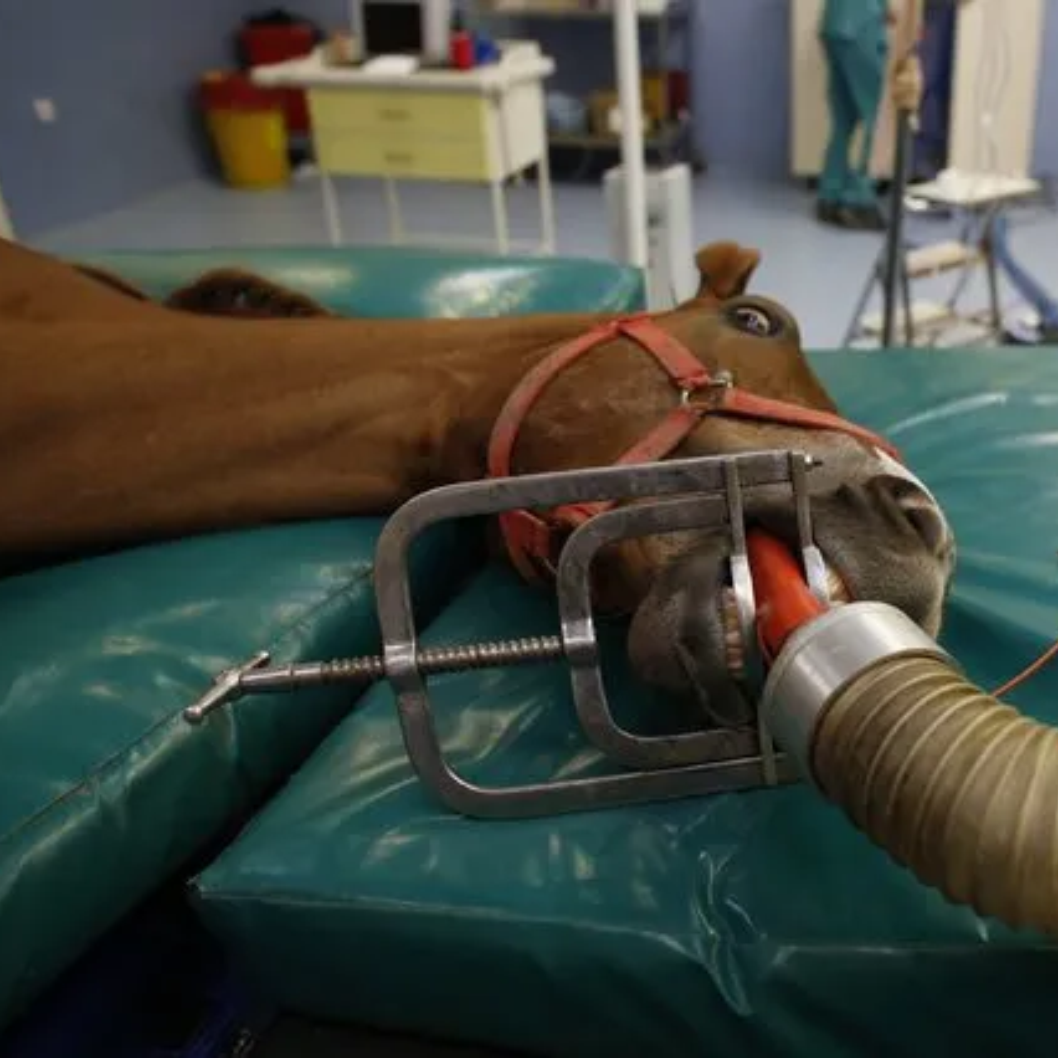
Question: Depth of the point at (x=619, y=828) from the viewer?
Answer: From where the picture was taken, the point at (x=619, y=828) is about 84.1 centimetres away.

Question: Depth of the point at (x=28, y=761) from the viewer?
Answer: From where the picture was taken, the point at (x=28, y=761) is about 84.7 centimetres away.

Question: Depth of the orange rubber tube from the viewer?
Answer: From where the picture was taken, the orange rubber tube is about 79.7 centimetres away.

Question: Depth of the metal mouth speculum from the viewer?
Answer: From where the picture was taken, the metal mouth speculum is about 82.0 centimetres away.

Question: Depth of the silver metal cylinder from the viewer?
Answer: From where the picture was taken, the silver metal cylinder is about 72.9 centimetres away.

